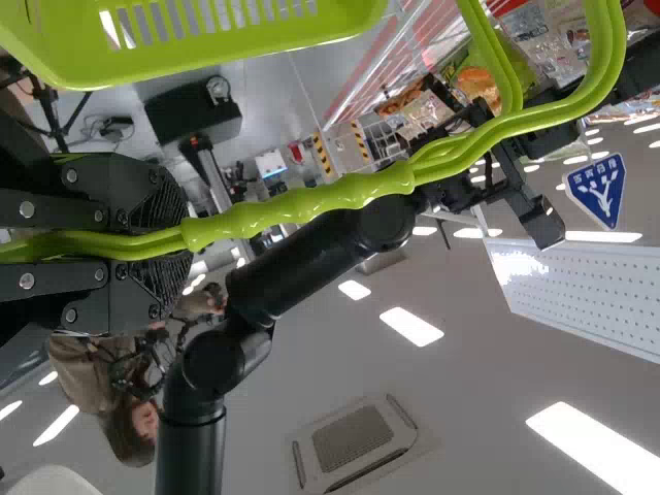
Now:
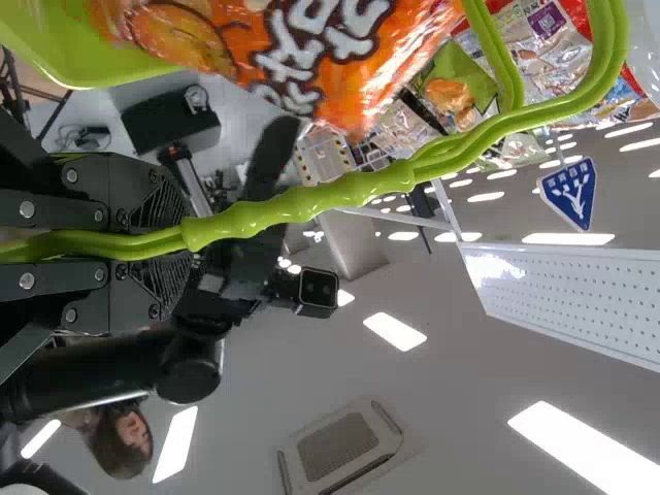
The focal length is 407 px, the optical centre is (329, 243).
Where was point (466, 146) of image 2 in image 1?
moved
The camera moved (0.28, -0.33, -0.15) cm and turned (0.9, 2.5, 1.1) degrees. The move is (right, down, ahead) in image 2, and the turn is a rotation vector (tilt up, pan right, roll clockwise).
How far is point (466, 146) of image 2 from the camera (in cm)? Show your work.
In image 1: it moved, so can't triangulate
Estimated depth ≈ 14.4 cm
